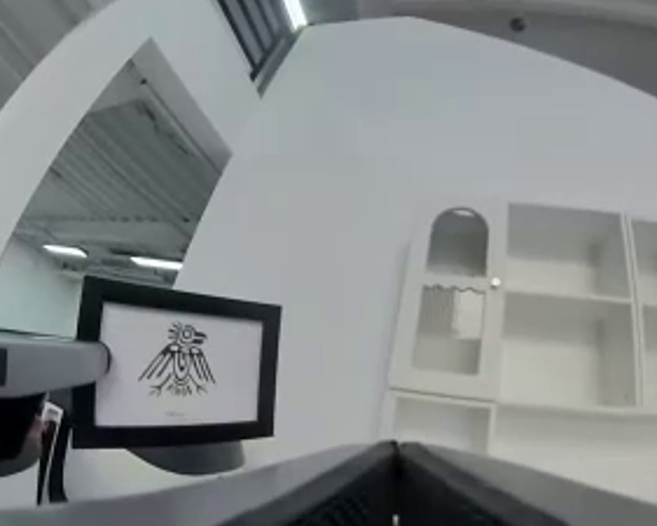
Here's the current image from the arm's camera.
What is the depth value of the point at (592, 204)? Close to 1.17 metres.
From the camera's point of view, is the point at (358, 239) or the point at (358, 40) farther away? Looks like the point at (358, 40).
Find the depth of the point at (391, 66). 1.98 metres from the camera.
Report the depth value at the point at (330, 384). 1.19 metres from the camera.
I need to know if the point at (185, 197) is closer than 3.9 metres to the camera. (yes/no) yes
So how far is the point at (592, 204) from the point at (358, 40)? The distance is about 1.94 metres.
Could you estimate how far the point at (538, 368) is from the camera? I'd estimate 0.98 metres.
